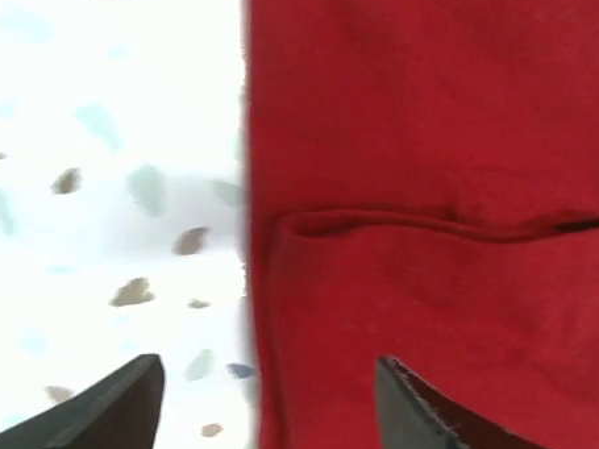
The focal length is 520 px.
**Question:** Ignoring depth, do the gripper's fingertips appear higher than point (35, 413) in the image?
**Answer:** yes

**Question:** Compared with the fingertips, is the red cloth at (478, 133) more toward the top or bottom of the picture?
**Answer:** top

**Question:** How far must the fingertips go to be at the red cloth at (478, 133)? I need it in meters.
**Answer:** 0.129

